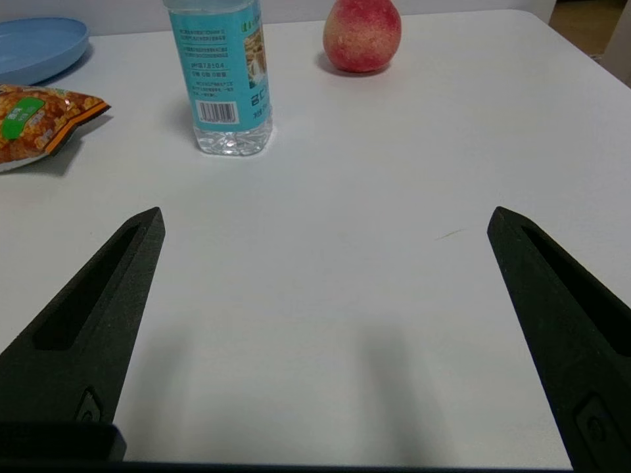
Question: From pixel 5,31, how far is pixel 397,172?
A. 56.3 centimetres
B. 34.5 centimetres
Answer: A.

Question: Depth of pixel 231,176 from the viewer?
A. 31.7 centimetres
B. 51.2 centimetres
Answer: A.

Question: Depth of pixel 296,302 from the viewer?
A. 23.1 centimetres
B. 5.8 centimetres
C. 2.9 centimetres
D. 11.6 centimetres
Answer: A.

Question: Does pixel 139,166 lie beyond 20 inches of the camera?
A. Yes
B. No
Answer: B.

